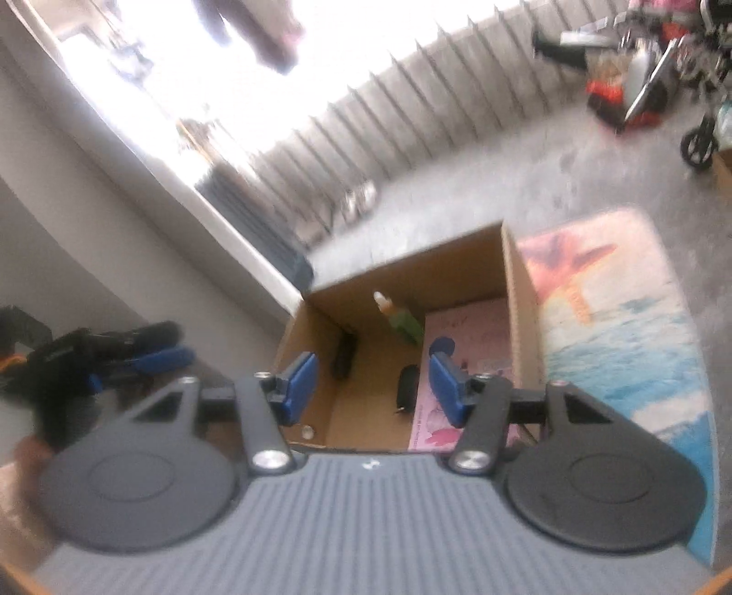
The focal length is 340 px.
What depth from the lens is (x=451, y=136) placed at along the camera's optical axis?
188.1 cm

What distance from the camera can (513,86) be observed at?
1.55 metres

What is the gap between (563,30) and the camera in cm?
119.1

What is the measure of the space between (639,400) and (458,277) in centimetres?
26.6

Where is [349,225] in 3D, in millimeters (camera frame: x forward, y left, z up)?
(2023, 152, 326)

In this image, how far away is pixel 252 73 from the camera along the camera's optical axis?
5.568 ft

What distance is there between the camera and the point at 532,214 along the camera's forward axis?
3.957ft

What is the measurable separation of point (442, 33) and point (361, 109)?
673 millimetres

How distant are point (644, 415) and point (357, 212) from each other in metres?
1.87

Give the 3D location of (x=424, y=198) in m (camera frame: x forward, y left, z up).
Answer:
(1.730, -0.265, 0.426)

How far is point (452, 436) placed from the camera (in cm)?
35.3

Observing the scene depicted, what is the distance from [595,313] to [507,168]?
133.0 centimetres

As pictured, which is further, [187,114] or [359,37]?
[187,114]

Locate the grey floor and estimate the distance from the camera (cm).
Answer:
(572,178), 117.2 cm

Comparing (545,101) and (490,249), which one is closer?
(490,249)

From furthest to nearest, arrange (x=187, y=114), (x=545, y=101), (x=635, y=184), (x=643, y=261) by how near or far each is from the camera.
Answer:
(x=187, y=114) > (x=545, y=101) > (x=635, y=184) > (x=643, y=261)

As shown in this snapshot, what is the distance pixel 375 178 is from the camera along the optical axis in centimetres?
219.3

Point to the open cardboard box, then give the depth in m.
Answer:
[412, 283], 0.443 m

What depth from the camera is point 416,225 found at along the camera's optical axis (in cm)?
163.0
